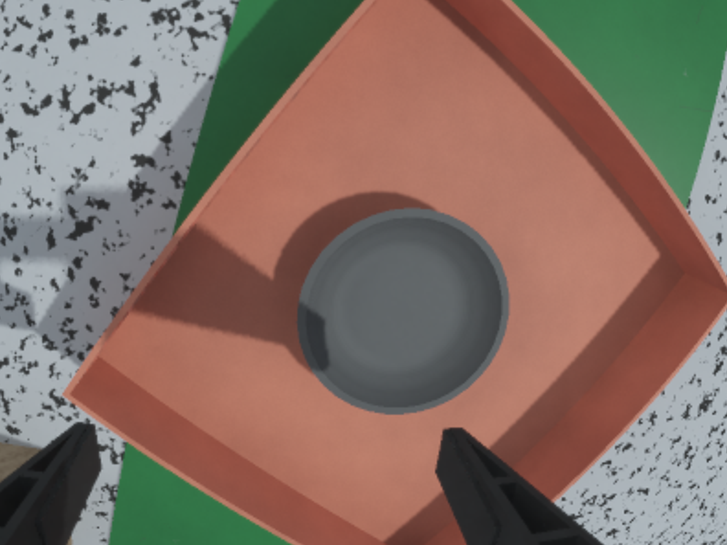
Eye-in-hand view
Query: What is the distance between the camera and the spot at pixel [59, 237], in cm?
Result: 17.7 centimetres
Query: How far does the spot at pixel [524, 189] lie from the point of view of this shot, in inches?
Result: 7.6 inches
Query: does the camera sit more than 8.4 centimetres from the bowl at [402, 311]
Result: yes
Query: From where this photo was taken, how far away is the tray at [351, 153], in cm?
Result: 18.1 centimetres
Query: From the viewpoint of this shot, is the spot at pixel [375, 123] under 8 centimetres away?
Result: no
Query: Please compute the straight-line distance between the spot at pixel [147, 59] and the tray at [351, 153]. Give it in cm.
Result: 8.0 centimetres
